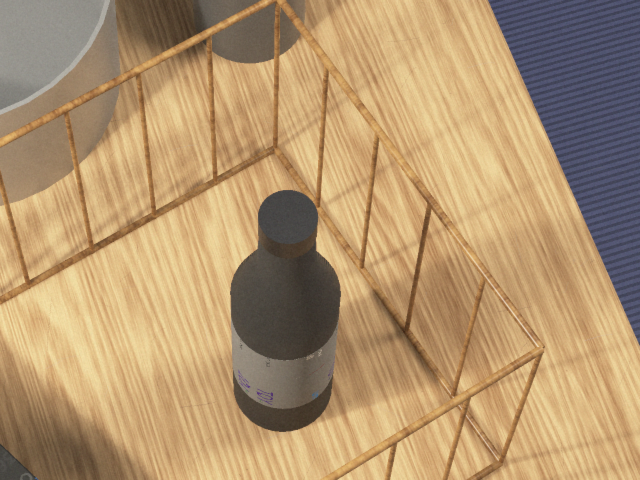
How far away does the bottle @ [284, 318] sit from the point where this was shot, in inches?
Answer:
38.8 in
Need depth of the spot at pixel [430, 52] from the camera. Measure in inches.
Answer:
48.9 in
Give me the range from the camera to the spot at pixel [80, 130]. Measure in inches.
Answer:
45.8 in
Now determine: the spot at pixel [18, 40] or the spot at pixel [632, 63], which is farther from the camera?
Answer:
the spot at pixel [632, 63]
